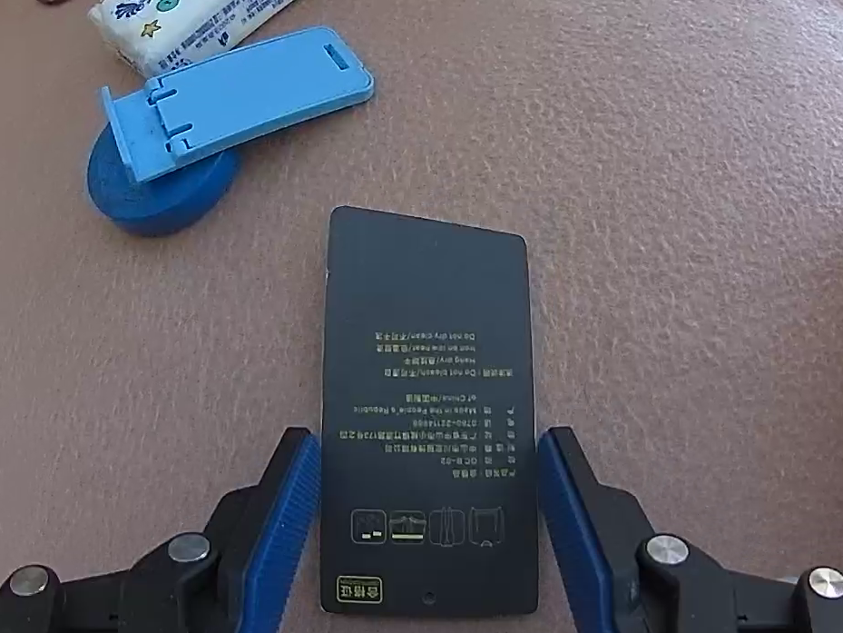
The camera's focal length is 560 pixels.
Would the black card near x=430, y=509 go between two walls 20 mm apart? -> no
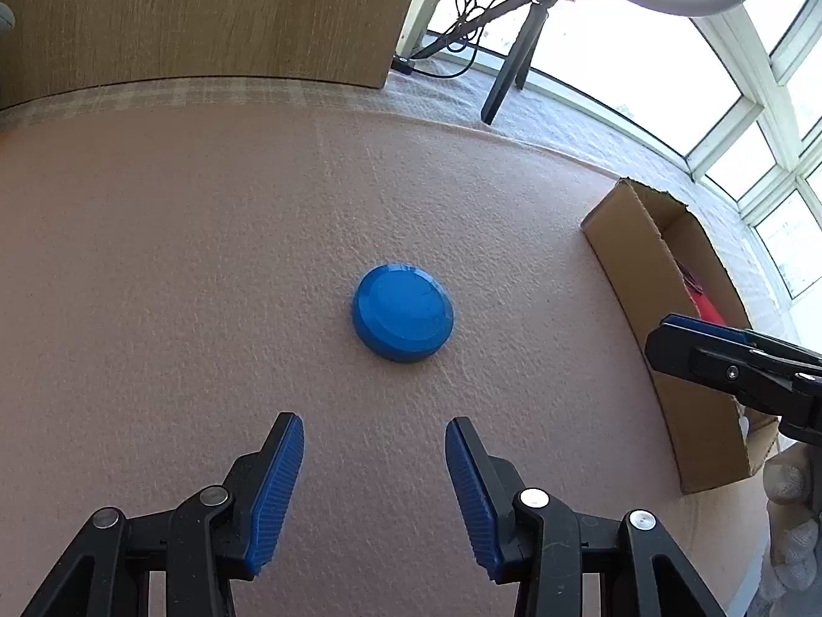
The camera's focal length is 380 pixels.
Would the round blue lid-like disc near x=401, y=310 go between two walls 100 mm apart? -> yes
